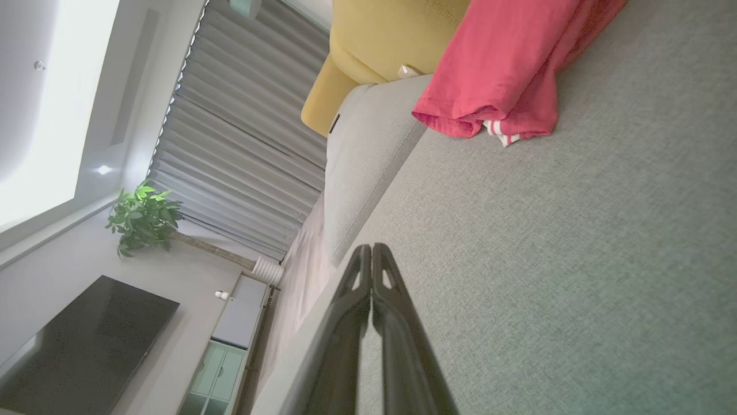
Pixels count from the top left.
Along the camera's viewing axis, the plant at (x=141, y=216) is 2.95 m out.
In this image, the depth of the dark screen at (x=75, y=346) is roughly 1.93 m.
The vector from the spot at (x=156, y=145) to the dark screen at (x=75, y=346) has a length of 2.52 m.
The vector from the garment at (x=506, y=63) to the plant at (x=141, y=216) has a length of 3.73 m.
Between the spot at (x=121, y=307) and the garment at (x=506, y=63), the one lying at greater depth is the spot at (x=121, y=307).
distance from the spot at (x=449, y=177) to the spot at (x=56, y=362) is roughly 2.81 m
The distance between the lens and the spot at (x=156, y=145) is 3.49 m.
